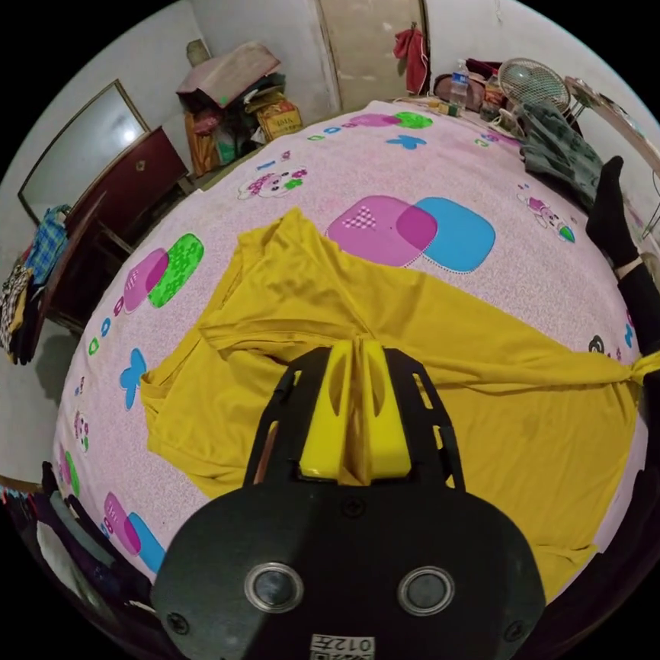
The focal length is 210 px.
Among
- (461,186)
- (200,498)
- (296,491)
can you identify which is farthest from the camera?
(461,186)

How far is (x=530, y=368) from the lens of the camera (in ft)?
0.486

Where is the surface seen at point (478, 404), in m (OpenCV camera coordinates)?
(0.138, 0.068, 0.162)

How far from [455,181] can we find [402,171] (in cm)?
9.0

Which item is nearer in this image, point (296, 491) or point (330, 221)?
point (296, 491)

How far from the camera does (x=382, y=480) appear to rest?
0.183 feet

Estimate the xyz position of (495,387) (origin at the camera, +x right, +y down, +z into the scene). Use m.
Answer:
(0.157, 0.053, 0.160)

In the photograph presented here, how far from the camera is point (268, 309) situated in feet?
0.713

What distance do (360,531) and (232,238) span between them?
346 millimetres

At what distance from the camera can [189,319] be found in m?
0.246

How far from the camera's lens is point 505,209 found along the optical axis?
237 millimetres

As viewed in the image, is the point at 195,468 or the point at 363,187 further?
the point at 363,187

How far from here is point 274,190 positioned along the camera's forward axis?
32.1cm

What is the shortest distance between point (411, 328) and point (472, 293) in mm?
88

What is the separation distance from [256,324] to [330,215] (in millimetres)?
178

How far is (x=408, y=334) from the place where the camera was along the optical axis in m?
0.191

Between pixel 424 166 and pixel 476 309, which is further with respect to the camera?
pixel 424 166

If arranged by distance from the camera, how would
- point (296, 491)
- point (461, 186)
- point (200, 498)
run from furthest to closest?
point (461, 186)
point (200, 498)
point (296, 491)

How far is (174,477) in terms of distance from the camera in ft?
0.575

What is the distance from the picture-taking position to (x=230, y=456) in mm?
178

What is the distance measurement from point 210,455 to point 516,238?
0.469m

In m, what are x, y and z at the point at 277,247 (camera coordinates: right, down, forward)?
(-0.063, -0.098, 0.242)

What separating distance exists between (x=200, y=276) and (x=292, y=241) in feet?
0.476
